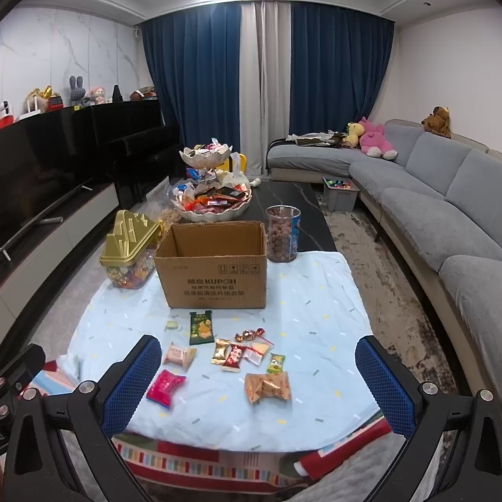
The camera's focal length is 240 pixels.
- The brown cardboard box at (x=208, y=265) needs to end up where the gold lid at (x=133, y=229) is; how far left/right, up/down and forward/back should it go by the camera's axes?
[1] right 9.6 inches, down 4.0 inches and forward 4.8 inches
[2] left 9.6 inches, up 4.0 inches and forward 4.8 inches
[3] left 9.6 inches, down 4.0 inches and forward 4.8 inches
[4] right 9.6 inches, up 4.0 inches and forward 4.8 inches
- [2] left 9.6 inches, up 4.0 inches and forward 4.8 inches
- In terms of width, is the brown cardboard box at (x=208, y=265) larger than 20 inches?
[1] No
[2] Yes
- [1] No
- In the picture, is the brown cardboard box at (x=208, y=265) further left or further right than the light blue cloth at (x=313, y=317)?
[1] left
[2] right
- [1] left
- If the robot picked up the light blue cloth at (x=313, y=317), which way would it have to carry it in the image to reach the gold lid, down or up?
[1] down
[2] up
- [2] up
